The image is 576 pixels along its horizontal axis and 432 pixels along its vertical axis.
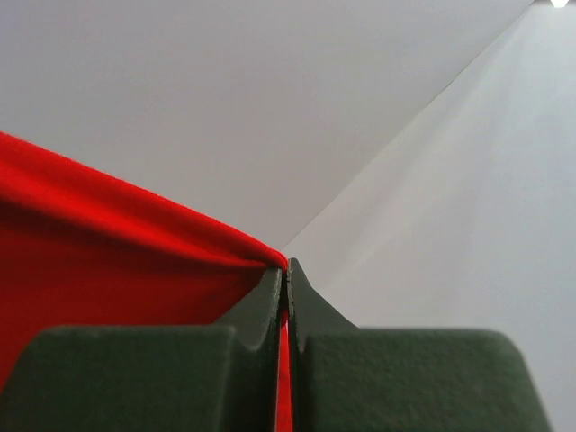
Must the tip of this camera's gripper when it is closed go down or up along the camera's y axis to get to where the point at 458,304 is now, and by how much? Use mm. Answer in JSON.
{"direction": "down", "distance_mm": 79}

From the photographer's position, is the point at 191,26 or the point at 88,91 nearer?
the point at 191,26

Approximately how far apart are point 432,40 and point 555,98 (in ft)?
0.847

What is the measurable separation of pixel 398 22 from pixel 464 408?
0.713m

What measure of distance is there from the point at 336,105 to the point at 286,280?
2.047 ft

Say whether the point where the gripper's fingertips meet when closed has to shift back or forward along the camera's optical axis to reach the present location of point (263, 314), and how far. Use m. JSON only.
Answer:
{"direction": "back", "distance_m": 0.062}

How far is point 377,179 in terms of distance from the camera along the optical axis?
690 mm

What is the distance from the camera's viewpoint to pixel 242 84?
2.157 feet

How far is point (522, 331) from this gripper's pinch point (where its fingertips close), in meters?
0.305

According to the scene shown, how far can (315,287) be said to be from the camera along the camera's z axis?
665mm

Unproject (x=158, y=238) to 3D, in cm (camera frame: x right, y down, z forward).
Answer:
(-5.2, 0.7, 14.3)

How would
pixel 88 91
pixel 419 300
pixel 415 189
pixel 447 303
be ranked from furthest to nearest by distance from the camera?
1. pixel 88 91
2. pixel 415 189
3. pixel 419 300
4. pixel 447 303

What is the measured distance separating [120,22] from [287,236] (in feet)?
1.765

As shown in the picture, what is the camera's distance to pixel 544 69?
19.63 inches

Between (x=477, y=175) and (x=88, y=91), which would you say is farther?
(x=88, y=91)

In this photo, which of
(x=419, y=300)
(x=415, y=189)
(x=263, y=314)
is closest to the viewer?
(x=263, y=314)

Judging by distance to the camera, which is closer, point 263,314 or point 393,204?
point 263,314

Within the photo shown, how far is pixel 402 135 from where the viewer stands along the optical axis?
0.700 meters

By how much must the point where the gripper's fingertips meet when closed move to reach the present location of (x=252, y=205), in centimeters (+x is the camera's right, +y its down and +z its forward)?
(-8.0, -5.2, 65.4)

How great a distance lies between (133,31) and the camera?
60.4 cm

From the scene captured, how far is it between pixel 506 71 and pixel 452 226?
290 millimetres

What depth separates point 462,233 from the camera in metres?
0.456

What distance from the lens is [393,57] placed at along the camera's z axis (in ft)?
2.114

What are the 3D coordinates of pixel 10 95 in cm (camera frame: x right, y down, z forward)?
(-52.3, -23.4, 65.8)

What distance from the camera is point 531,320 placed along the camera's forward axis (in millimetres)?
333

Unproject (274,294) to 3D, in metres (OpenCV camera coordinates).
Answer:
(-0.004, 0.022, 0.102)

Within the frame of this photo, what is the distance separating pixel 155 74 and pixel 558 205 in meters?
0.646
